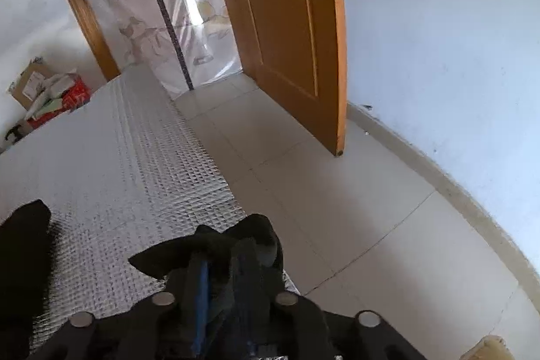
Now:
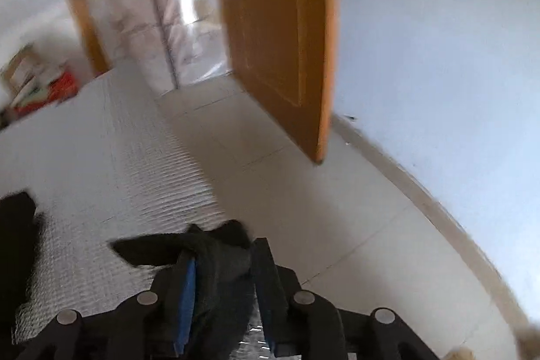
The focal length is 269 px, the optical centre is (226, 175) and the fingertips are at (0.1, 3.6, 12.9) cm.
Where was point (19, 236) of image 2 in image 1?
[33, 245]
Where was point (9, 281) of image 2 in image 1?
[25, 291]
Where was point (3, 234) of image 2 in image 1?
[17, 245]
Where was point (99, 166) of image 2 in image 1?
[114, 170]
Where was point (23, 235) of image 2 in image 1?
[38, 244]
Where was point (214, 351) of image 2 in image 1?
[237, 353]
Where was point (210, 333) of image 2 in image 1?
[230, 334]
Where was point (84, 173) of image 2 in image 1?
[98, 178]
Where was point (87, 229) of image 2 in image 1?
[104, 234]
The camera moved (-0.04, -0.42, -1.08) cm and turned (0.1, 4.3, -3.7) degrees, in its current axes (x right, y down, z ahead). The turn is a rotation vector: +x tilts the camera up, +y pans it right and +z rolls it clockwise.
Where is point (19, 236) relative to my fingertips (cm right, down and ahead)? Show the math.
In image 1: (33, 245)
Lens distortion: too large to triangulate
Depth by eye ≈ 19.5 cm
Right of the camera ≈ -19.8 cm
Down from the camera ≈ 5.8 cm
From the fingertips = (right, down, depth) - fingertips = (-19.8, 5.8, 19.5) - (0.1, 3.6, 12.9) = (-19.9, 2.2, 6.6) cm
Would closing now pinch that exact spot? no
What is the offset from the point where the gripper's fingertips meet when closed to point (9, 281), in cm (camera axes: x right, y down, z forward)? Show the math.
In image 1: (25, 291)
Lens distortion: too large to triangulate
Depth by eye ≈ 16.8 cm
Right of the camera ≈ -19.5 cm
Down from the camera ≈ 9.5 cm
From the fingertips = (right, down, depth) - fingertips = (-19.5, 9.5, 16.8) - (0.1, 3.6, 12.9) = (-19.6, 5.9, 3.9) cm
Would closing now pinch that exact spot? no
